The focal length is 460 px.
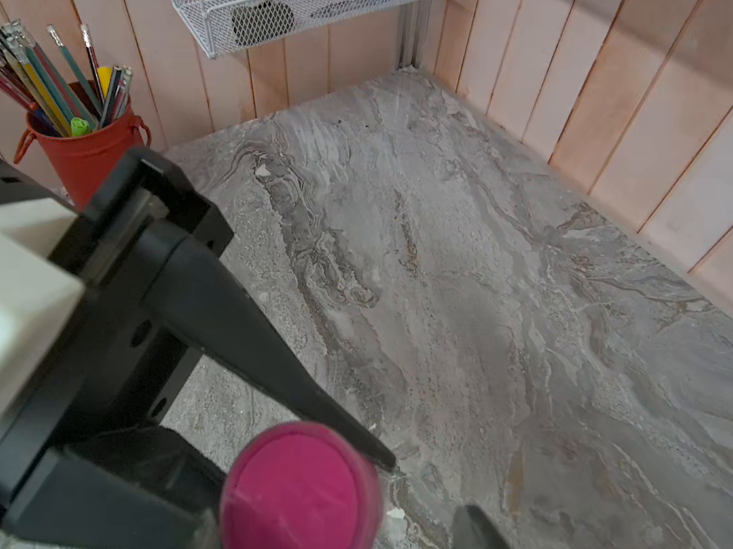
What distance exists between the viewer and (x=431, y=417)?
1.257 ft

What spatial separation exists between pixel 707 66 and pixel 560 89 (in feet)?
0.503

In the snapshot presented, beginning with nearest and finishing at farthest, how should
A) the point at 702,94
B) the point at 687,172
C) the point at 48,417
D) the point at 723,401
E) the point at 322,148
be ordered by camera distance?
the point at 48,417
the point at 723,401
the point at 702,94
the point at 687,172
the point at 322,148

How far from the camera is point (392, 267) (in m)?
0.479

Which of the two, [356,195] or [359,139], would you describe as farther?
[359,139]

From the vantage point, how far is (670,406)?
40.0cm

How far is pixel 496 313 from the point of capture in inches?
17.71

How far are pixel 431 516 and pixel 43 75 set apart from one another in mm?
473

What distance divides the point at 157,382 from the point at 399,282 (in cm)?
34.7

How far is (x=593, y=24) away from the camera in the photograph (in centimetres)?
51.1

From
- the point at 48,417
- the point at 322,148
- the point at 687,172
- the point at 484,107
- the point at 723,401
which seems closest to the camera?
the point at 48,417

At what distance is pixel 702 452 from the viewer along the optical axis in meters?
0.378

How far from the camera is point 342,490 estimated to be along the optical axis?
9.8 cm

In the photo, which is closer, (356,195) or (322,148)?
(356,195)

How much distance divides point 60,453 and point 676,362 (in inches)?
18.81

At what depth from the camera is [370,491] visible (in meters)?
0.102

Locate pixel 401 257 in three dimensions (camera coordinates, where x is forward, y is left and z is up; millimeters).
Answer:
(488, -35, 17)

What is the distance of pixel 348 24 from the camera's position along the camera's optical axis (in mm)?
682

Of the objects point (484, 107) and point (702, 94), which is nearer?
point (702, 94)

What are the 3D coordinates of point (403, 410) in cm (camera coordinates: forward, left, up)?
(38.5, -3.0, -10.7)

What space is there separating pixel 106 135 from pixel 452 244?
0.361 m

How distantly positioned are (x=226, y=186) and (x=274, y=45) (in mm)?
238

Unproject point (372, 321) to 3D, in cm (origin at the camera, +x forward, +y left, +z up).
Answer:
(43.9, -0.4, -4.2)
